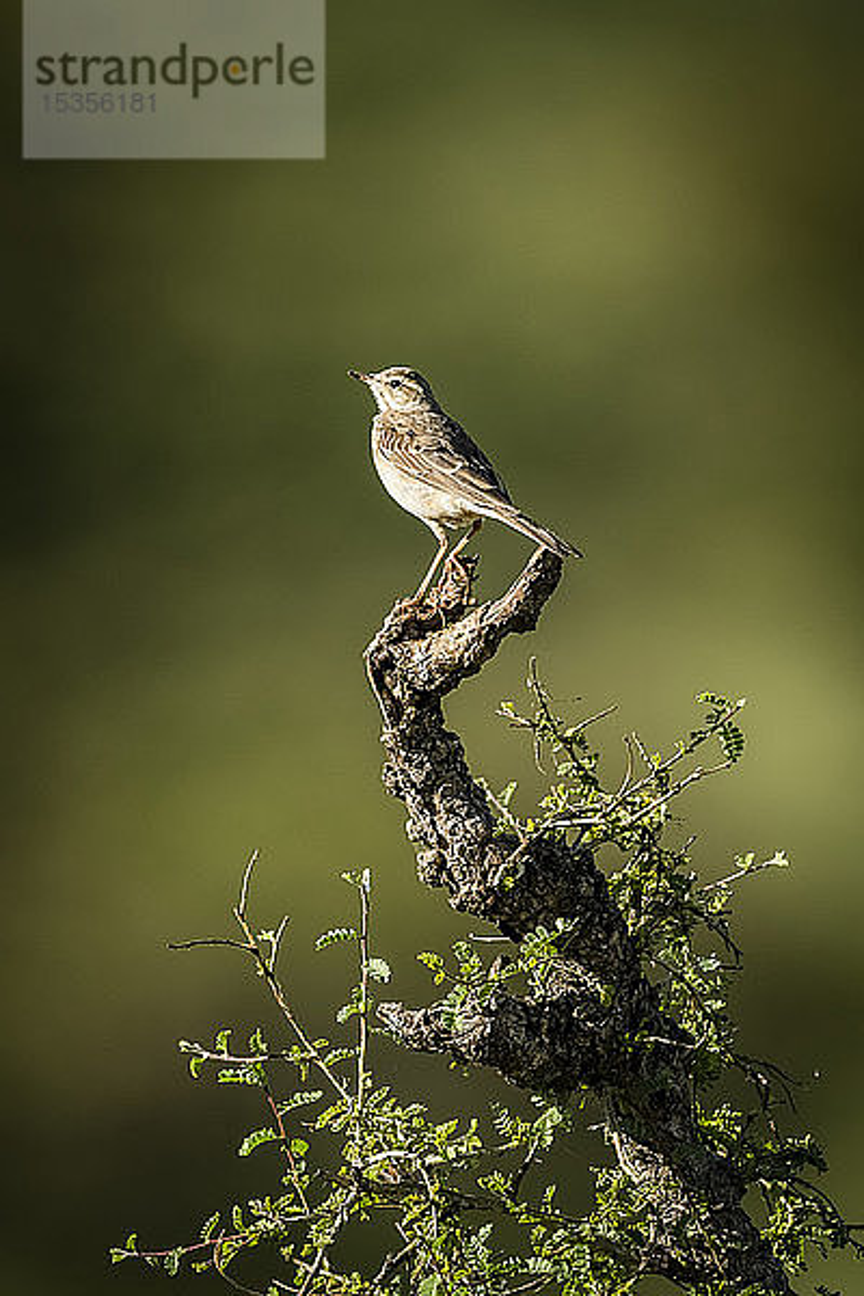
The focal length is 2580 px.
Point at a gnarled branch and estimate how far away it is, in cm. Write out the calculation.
Location: (592, 951)
Edges: (398, 608), (709, 1281)
Span in the image = √((709 − 398)² + (1281 − 608)²) = 741 px
True span ≈ 35.3 cm
Distance = focal length × true span / span in the image = 2580 × 35.3 / 741 = 122.9 cm
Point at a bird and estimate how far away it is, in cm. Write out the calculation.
Location: (439, 467)
Edges: (359, 370), (560, 556)
Span in the image = √((560 − 359)² + (556 − 370)²) = 274 px
True span ≈ 15.5 cm
Distance = focal length × true span / span in the image = 2580 × 15.5 / 274 = 145.9 cm
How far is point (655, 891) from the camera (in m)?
1.25
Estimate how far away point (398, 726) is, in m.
1.25
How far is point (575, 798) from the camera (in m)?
1.25
